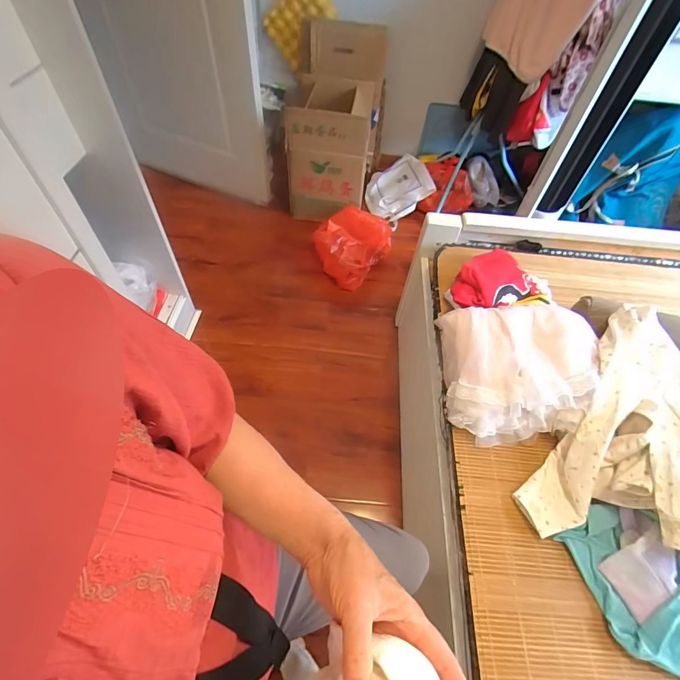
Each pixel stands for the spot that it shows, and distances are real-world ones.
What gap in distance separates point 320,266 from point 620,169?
1236 millimetres

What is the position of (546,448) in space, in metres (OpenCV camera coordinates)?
(0.400, 0.210, 0.705)

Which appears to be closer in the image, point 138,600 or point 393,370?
point 138,600

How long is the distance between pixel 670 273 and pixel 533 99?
0.807 metres

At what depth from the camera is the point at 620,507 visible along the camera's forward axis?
617 mm

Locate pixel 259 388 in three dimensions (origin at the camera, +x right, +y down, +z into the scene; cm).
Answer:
(-26.8, 16.3, 121.9)

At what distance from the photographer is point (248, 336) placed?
51.74 inches

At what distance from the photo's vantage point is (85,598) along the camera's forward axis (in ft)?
0.644

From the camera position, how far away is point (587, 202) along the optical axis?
1.537m

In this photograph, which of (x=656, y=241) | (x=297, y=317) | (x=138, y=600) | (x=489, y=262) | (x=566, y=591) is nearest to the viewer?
(x=138, y=600)

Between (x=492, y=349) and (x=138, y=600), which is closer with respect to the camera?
(x=138, y=600)

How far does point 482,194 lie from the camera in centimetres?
174.9

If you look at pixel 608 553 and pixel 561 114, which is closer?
pixel 608 553

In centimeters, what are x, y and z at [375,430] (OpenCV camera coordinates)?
(10.8, 27.8, 112.2)

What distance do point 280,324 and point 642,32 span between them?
1356 millimetres

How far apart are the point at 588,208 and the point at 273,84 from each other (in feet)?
5.002

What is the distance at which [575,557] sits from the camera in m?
0.602

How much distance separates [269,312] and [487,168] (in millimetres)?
1280

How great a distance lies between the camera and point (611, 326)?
2.458 feet

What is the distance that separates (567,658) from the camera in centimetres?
52.9

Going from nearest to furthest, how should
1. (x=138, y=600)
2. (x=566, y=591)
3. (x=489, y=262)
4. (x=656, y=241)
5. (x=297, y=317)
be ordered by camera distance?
(x=138, y=600) < (x=566, y=591) < (x=489, y=262) < (x=656, y=241) < (x=297, y=317)

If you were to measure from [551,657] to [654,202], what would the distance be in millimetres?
1749

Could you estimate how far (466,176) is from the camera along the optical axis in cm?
172.2
